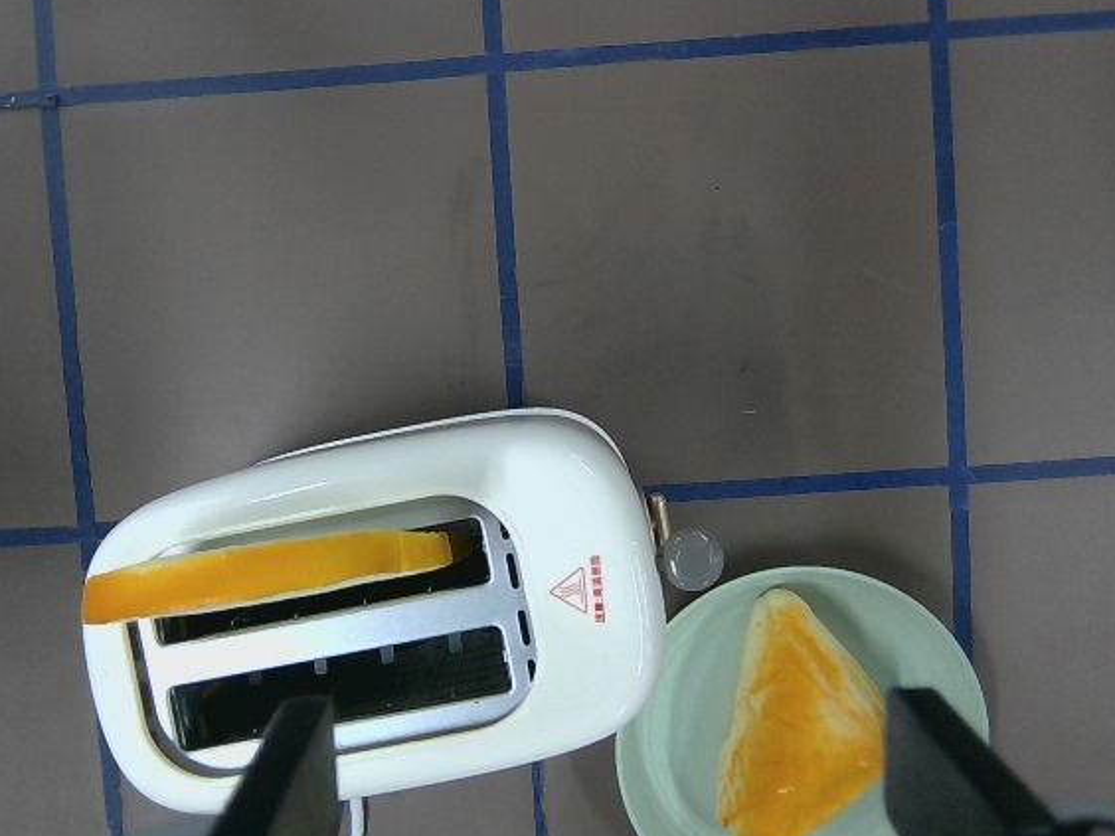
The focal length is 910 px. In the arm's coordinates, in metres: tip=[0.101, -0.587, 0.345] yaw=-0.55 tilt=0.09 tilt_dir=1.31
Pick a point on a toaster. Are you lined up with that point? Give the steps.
Toaster: at (582, 502)
Spot straight below the gripper: (583, 535)
Offset right in the image: about 0.000 m
Offset up in the image: about 0.012 m
Image right, in the arm's axes = (cos(yaw), sin(yaw)) = (cos(-0.55), sin(-0.55)) = (0.853, -0.523)
Image up, in the arm's axes = (-sin(yaw), cos(yaw)) = (0.523, 0.853)
Move = offset right * image right + offset up * image up = 0.000 * (0.853, -0.523) + 0.012 * (0.523, 0.853) = (0.006, 0.010) m
Goal = tip + move = (0.101, -0.587) + (0.006, 0.010) = (0.107, -0.577) m
Length of the move = sqrt(0.006^2 + 0.010^2) = 0.012 m
Lined up (within 0.02 m)? 0.012 < 0.02, so yes
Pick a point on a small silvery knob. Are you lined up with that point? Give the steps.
Small silvery knob: at (694, 556)
Spot straight below the gripper: (583, 535)
Offset right in the image: about 0.044 m
Offset up in the image: about -0.012 m
Image right, in the arm's axes = (cos(yaw), sin(yaw)) = (cos(-0.55), sin(-0.55)) = (0.853, -0.523)
Image up, in the arm's axes = (-sin(yaw), cos(yaw)) = (0.523, 0.853)
Move = offset right * image right + offset up * image up = 0.044 * (0.853, -0.523) + (-0.012) * (0.523, 0.853) = (0.031, -0.033) m
Goal = tip + move = (0.101, -0.587) + (0.031, -0.033) = (0.132, -0.620) m
Length of the move = sqrt(0.031^2 + (-0.033)^2) = 0.045 m
Lined up (within 0.02 m)? 0.045 >= 0.02, so no
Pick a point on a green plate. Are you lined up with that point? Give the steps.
Green plate: at (681, 740)
Spot straight below the gripper: (583, 535)
Offset right in the image: about 0.057 m
Offset up in the image: about -0.146 m
Image right, in the arm's axes = (cos(yaw), sin(yaw)) = (cos(-0.55), sin(-0.55)) = (0.853, -0.523)
Image up, in the arm's axes = (-sin(yaw), cos(yaw)) = (0.523, 0.853)
Move = offset right * image right + offset up * image up = 0.057 * (0.853, -0.523) + (-0.146) * (0.523, 0.853) = (-0.028, -0.154) m
Goal = tip + move = (0.101, -0.587) + (-0.028, -0.154) = (0.073, -0.741) m
Length of the move = sqrt((-0.028)^2 + (-0.154)^2) = 0.157 m
Lined up (within 0.02 m)? 0.157 >= 0.02, so no
